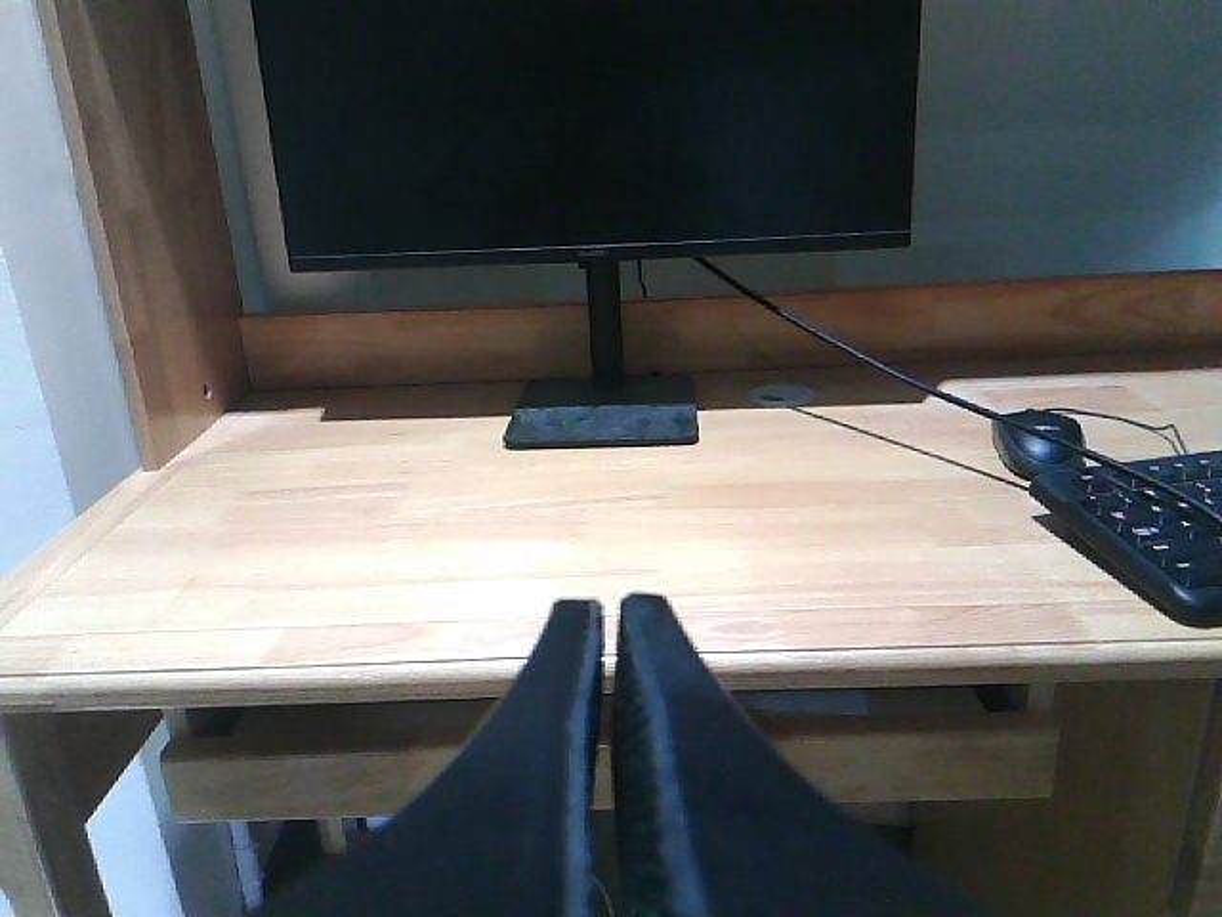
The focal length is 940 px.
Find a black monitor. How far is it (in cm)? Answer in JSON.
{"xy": [583, 125], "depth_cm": 77.7}
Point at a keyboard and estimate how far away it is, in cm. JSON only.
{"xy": [1144, 528], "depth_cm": 57.5}
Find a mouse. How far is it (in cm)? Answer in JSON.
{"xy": [1037, 440], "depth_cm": 71.7}
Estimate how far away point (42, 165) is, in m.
0.755
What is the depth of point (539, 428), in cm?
84.1
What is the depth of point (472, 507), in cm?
71.4
